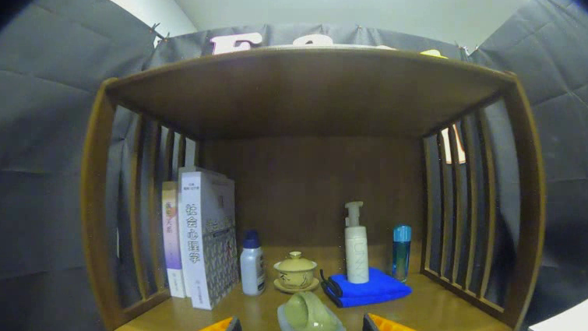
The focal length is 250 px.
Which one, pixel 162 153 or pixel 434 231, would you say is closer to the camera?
pixel 162 153

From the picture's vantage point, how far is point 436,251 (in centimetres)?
46.0

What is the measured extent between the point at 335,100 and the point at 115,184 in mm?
838

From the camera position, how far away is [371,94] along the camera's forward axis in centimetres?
35.2

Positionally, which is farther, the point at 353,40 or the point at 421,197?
the point at 353,40

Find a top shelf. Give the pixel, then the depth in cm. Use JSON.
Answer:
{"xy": [308, 89], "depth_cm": 34.2}

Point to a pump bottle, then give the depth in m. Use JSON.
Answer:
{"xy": [356, 244], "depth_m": 0.449}

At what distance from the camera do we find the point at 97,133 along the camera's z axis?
25.2cm

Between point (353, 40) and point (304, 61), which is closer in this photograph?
point (304, 61)

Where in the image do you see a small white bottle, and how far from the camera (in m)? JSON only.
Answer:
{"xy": [252, 264], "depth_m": 0.403}

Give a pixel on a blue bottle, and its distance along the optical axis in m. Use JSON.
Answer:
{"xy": [401, 252], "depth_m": 0.429}

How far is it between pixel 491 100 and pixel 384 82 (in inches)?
6.97

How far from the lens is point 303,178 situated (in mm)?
570

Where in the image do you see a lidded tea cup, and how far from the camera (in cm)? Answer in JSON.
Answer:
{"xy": [295, 272], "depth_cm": 40.6}

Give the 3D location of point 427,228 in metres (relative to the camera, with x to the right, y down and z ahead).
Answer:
(0.303, 0.151, 0.502)

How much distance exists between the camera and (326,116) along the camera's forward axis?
452 millimetres

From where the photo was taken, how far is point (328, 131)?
1.786 ft

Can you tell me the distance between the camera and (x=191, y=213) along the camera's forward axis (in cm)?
35.4

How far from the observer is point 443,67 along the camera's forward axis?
0.246 metres

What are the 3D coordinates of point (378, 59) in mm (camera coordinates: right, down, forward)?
(91, -142, 255)

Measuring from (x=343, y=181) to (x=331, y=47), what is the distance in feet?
1.229

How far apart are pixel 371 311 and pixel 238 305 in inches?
8.65

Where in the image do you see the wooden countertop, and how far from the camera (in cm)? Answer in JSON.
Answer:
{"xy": [448, 303], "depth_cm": 30.3}
